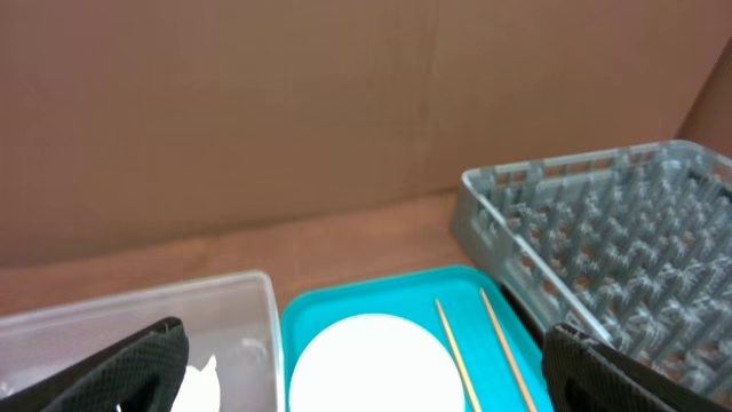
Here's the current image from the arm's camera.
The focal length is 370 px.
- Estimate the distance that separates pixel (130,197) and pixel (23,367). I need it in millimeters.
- 249 mm
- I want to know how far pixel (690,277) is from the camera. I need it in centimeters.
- 52 cm
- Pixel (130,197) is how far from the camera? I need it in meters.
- 0.56 m
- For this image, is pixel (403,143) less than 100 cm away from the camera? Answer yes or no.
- yes
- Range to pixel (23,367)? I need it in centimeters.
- 40 cm
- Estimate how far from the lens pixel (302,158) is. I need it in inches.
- 24 in
